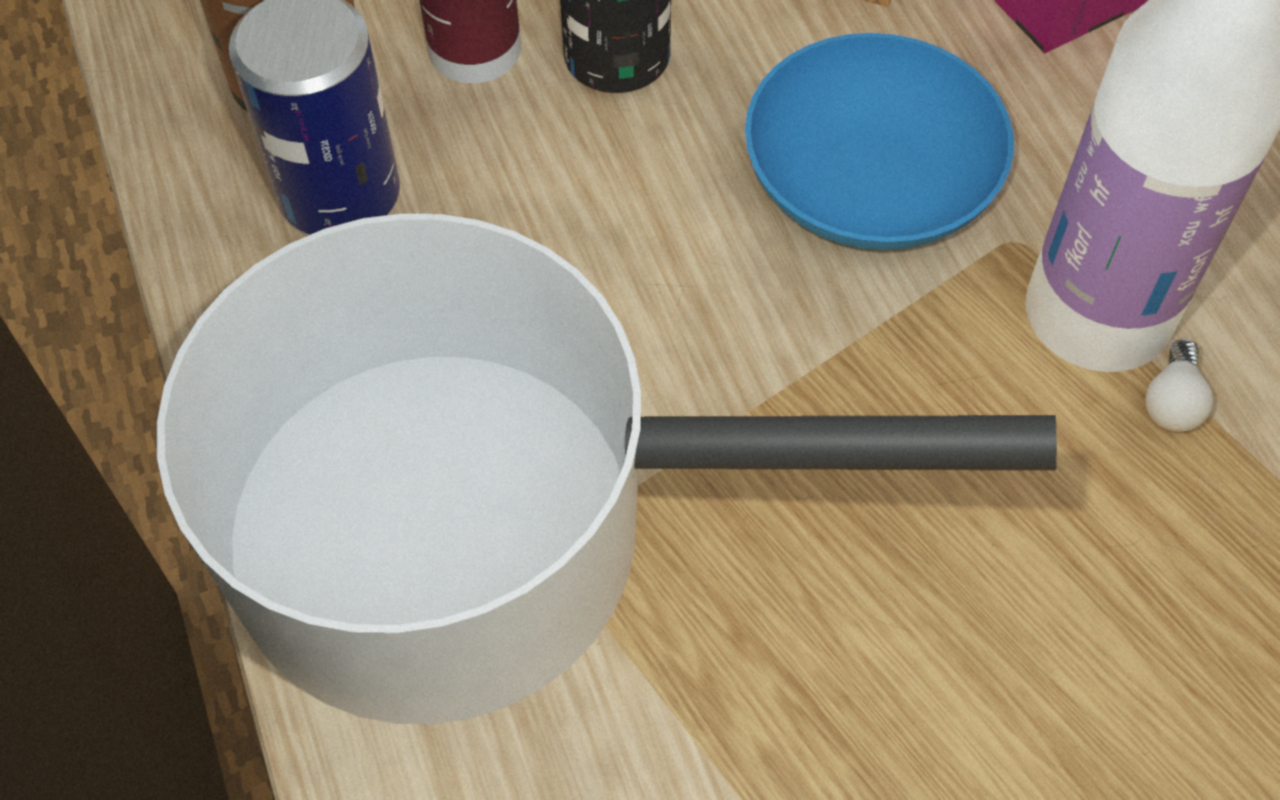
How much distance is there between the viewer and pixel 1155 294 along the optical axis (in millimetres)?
746

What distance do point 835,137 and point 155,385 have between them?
1.134m

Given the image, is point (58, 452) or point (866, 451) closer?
point (866, 451)

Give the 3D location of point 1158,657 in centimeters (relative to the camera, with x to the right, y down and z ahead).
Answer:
(23.6, 11.7, 72.9)

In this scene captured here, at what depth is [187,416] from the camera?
691mm

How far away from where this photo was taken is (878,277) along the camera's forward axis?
0.836 meters

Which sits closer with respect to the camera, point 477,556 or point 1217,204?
point 1217,204

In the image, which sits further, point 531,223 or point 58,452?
point 58,452

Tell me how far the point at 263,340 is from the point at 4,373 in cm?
51.2

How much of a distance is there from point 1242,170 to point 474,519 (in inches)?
14.80

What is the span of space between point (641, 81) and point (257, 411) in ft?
0.946

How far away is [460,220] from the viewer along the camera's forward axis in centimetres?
71.3

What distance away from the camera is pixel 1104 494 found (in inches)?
30.36

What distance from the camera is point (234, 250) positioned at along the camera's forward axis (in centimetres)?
84.7

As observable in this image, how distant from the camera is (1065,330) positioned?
792 mm

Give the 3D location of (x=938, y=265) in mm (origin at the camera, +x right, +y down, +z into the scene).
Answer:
(156, -70, 840)

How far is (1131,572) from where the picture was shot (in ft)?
2.462
